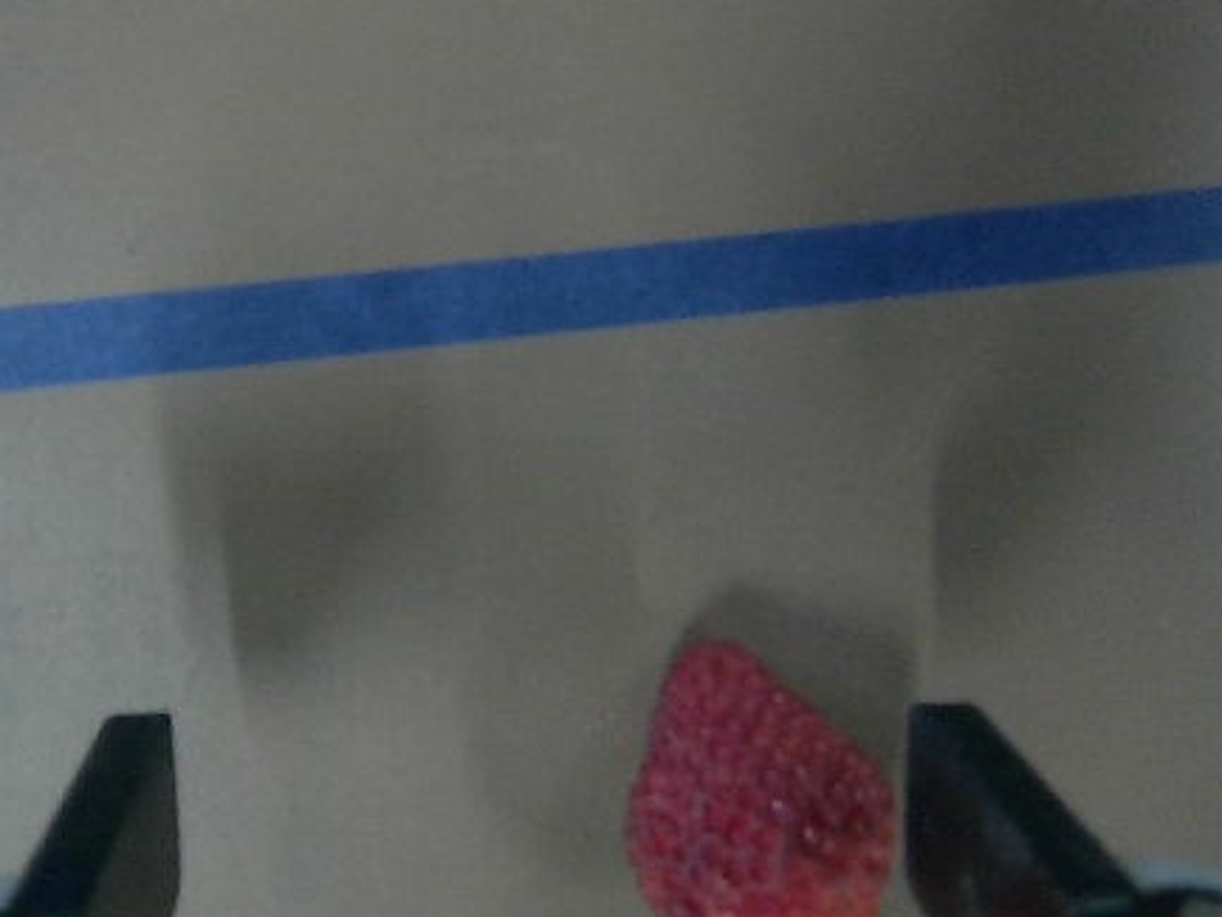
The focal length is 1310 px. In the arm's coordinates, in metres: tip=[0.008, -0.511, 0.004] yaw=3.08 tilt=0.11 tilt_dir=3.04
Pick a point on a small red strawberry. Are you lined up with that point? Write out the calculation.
Small red strawberry: pixel (757, 808)
Where the gripper would land: (518, 712)
Error right in the image ≈ 0.024 m
Error up in the image ≈ -0.003 m
Image right, in the arm's axes = (cos(yaw), sin(yaw)) = (cos(3.08), sin(3.08)) = (-0.998, 0.062)
Image up, in the arm's axes = (-sin(yaw), cos(yaw)) = (-0.062, -0.998)
Move = error right × image right + error up × image up = 0.024 × (-0.998, 0.062) + (-0.003) × (-0.062, -0.998) = (-0.024, 0.004) m
Goal = tip + move = (0.008, -0.511) + (-0.024, 0.004) = (-0.016, -0.507) m
Distance to move = √((-0.024)² + 0.004²) = 0.024 m
Lined up (within 0.02 m)? 0.024 ≥ 0.02, so no
